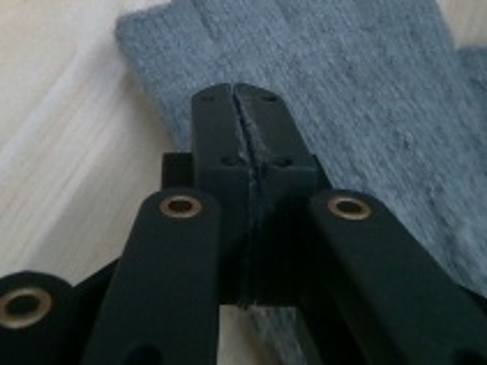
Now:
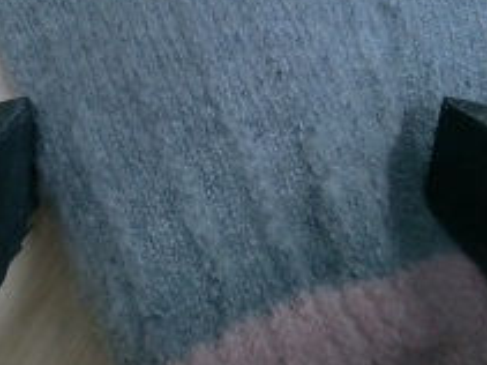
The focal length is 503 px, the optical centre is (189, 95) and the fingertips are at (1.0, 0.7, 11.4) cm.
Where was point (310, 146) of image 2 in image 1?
[441, 202]
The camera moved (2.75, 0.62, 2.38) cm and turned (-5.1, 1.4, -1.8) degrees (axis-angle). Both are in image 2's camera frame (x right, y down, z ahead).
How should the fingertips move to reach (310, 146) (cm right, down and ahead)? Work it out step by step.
Same point in image 1: (441, 202)
Lens distortion: small
Without the rotation = (441, 202) rotated by (5.1, -1.4, 1.8) degrees = (419, 162)
Shift in x = 419 - 310 = 109 px
Pixels from centre = 419 - 189 = 230 px
Depth = (focal length * move right - pixels from centre * move ahead) / shift = (503 * 2.75 - 230 * 2.38) / 109 = (1383.25 - 547.4) / 109 = 835.85 / 109 = 7.7 cm
Right of the camera = (x - centre x) * depth / focal length = (310 - 189) * 7.7 / 503 = 1.9 cm
Down from the camera = (y - centre y) * depth / focal length = (146 - 95) * 7.7 / 503 = 0.8 cm
Offset = (right, down, depth) - fingertips = (1.9, 0.8, 7.7) - (1.0, 0.7, 11.4) = (0.9, 0.1, -3.7) cm
Between the fingers? maybe
